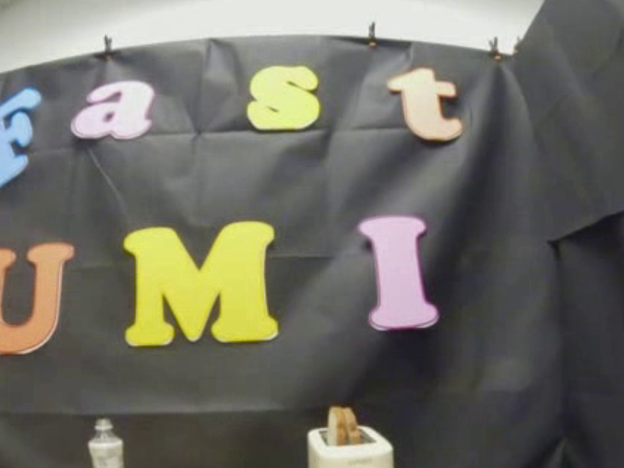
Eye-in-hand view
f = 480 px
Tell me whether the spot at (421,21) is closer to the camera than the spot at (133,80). nope
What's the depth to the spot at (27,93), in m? 1.24
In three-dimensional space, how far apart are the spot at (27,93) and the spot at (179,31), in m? 0.53
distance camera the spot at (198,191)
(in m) 1.18
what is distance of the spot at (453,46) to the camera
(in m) 1.46
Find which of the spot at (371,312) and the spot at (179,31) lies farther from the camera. spot at (179,31)
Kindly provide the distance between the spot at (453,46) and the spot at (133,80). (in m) 1.01
